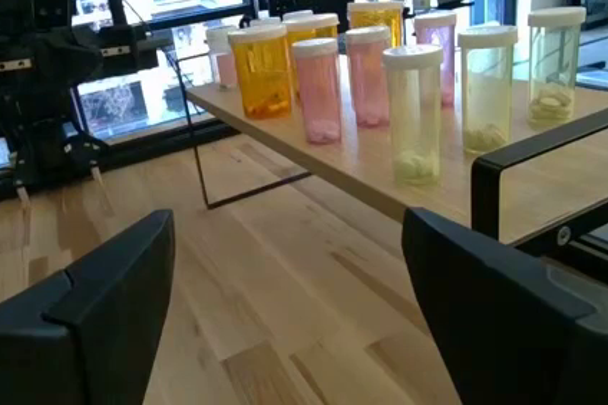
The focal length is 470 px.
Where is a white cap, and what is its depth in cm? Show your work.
Location: (406, 58)
Edge pixels: (383, 57), (442, 57)
Size in pixels = 442 - 383 = 59 px
True size ≈ 2.5 cm
Depth = focal length * true size / size in pixels = 470 * 2.5 / 59 = 19.9 cm
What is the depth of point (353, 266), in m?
0.407
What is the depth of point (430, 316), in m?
0.093
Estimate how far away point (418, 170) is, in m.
0.216
